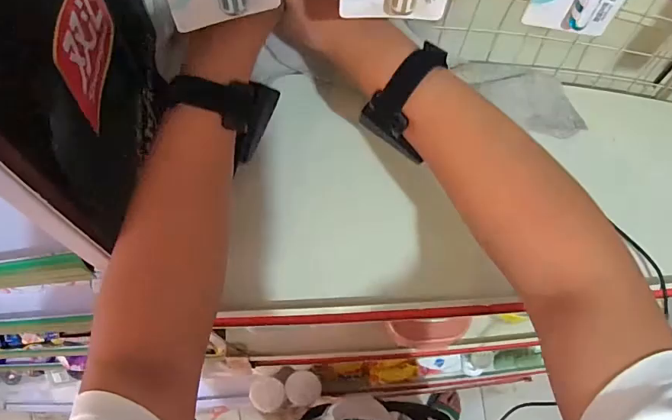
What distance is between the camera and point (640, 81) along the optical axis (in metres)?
0.641

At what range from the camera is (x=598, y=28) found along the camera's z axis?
0.283m

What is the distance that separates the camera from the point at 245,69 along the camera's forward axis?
0.338 meters

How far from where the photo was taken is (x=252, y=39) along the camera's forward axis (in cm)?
33.1

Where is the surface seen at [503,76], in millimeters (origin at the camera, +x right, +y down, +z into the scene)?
(207, -171, 545)

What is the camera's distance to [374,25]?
1.106 feet

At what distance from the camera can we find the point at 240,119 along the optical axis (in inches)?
13.82

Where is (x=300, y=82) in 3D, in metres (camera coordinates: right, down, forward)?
(-0.042, -0.150, 0.535)

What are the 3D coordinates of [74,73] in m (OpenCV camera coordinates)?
(-0.184, -0.102, 0.285)

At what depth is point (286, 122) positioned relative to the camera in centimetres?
51.2

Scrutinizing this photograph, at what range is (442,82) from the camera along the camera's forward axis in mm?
315

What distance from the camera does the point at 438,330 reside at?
2.153 ft
